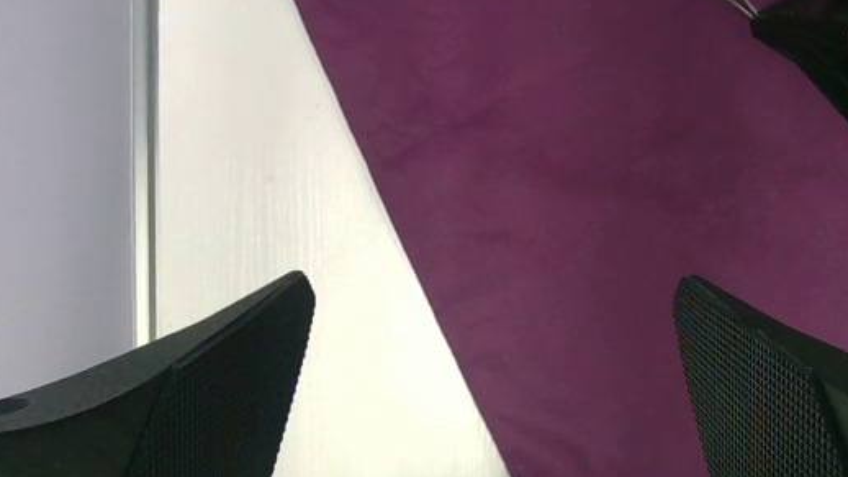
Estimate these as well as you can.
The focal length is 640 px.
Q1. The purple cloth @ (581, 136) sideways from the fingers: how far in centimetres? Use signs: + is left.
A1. -5.0

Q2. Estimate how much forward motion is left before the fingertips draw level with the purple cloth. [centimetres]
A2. 19.0

